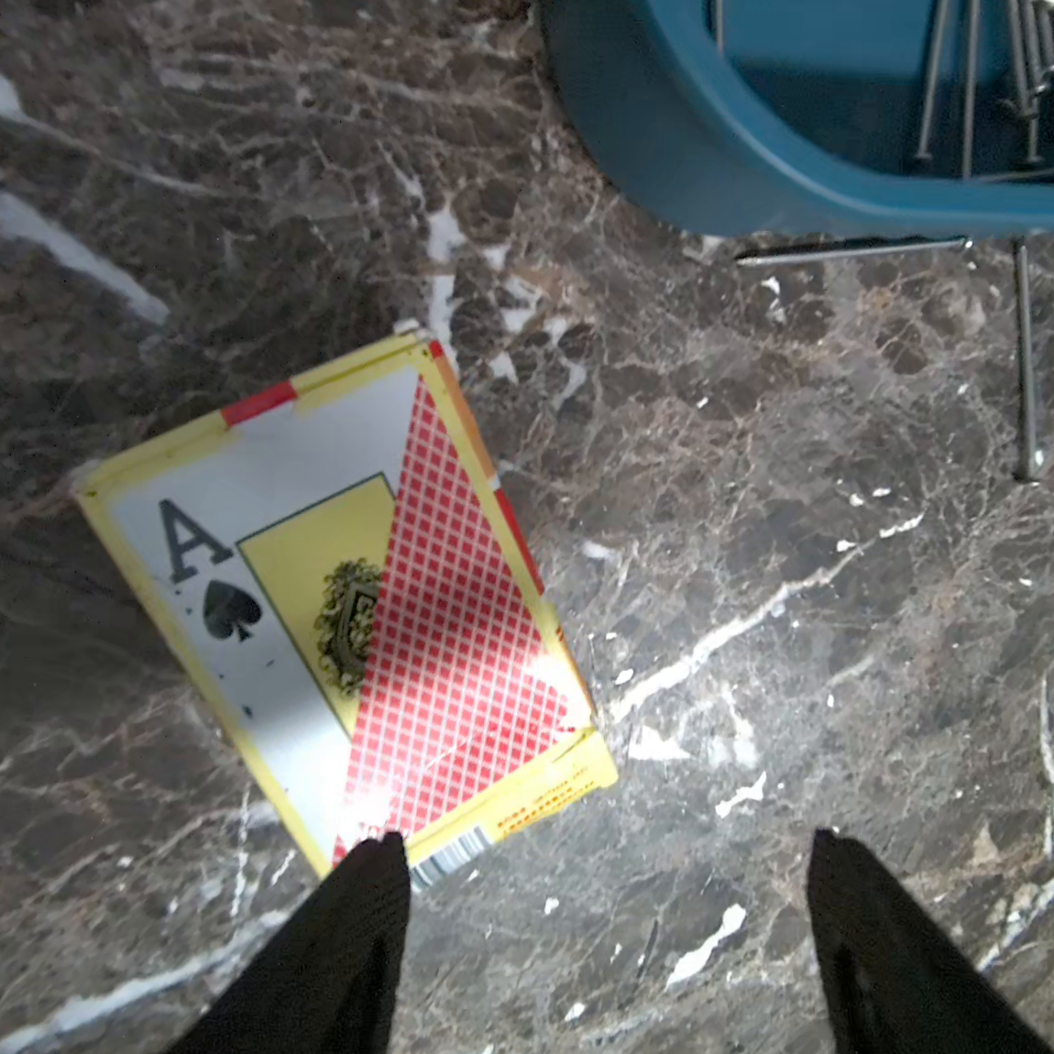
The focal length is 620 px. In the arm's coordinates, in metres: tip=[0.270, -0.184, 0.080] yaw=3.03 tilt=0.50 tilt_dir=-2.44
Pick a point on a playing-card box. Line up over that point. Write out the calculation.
Playing-card box: at (312, 538)
Going straight down, the gripper lands at: (538, 733)
Error right in the image ~ -0.043 m
Error up in the image ~ 0.043 m
Image right, in the arm's axes = (cos(yaw), sin(yaw)) = (cos(3.03), sin(3.03)) = (-0.994, 0.111)
Image up, in the arm's axes = (-sin(yaw), cos(yaw)) = (-0.111, -0.994)
Move = error right * image right + error up * image up = -0.043 * (-0.994, 0.111) + 0.043 * (-0.111, -0.994) = (0.038, -0.048) m
New position = tip + move = (0.270, -0.184) + (0.038, -0.048) = (0.308, -0.232) m
Length of the move = sqrt(0.038**2 + (-0.048)**2) = 0.061 m
Lined up to begin with (within 0.02 m)? 0.061 >= 0.02, so no
